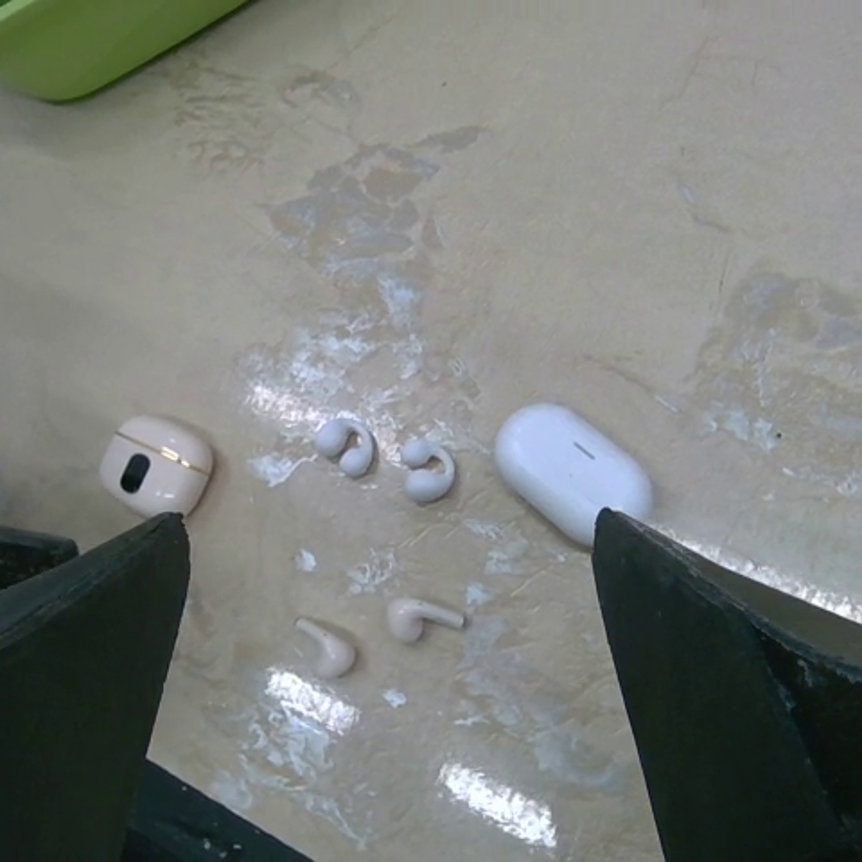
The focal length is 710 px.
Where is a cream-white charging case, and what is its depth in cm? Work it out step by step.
Pixel: (557, 462)
Edge pixels: (540, 510), (604, 435)
Size in pixels = sqrt((604 - 540)^2 + (510 - 435)^2) = 99 px
Physical size ≈ 3.8 cm
Distance from the camera = focal length * physical size / size in pixels = 710 * 3.8 / 99 = 27.3 cm
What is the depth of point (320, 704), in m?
0.297
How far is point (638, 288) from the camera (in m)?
0.309
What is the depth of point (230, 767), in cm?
30.0
